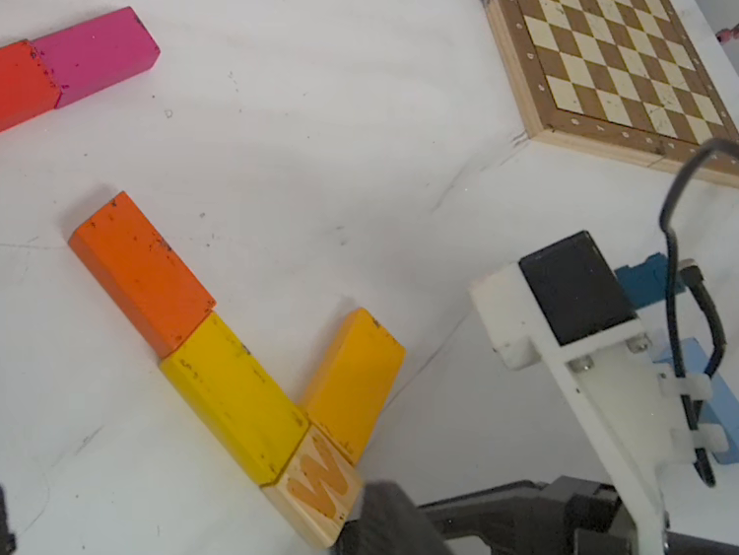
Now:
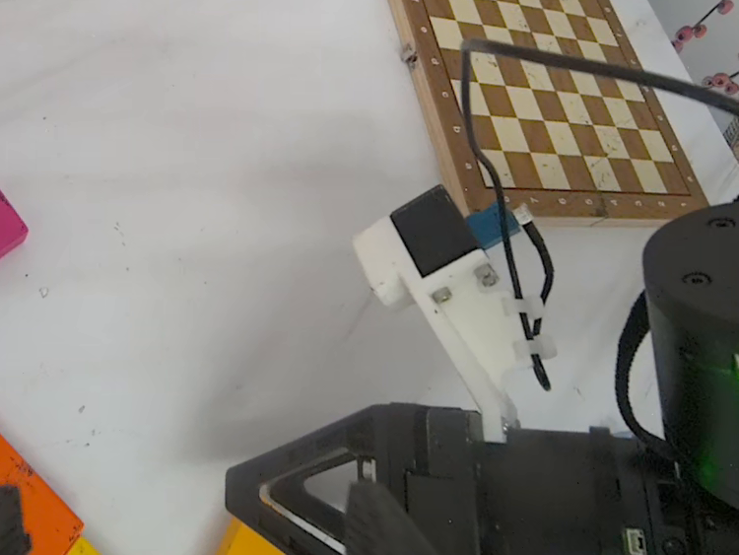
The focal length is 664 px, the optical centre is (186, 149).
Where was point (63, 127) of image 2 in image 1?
out of view
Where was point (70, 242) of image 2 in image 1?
[191, 78]
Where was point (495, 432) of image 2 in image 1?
moved
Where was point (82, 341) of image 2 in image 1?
[203, 160]
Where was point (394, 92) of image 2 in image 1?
[470, 20]
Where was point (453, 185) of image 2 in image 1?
[527, 104]
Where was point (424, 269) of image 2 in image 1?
moved
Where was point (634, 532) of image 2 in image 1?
moved
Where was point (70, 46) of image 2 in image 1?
out of view
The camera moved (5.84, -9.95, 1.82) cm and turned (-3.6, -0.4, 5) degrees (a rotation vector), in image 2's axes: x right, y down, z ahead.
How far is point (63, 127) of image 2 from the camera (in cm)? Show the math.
Match in image 1: out of view, so can't triangulate
Depth ≈ 35.3 cm
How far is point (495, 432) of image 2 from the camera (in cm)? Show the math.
Match in image 1: it moved, so can't triangulate
Depth ≈ 23.6 cm
